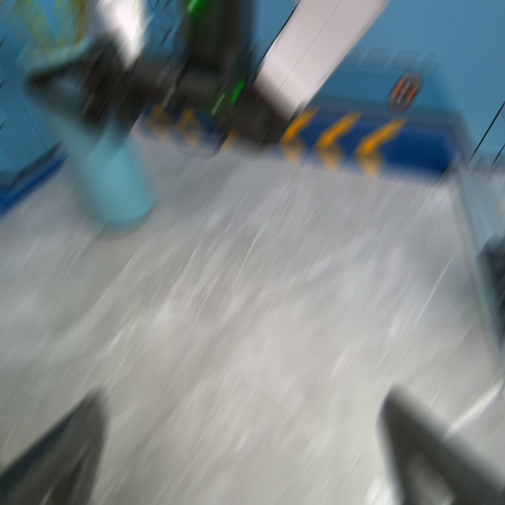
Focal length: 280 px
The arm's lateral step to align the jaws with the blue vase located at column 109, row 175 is 0.171 m left.
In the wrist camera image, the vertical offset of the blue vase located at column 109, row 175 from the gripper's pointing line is 0.001 m up.
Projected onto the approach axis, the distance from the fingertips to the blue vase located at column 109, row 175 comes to 0.309 m.
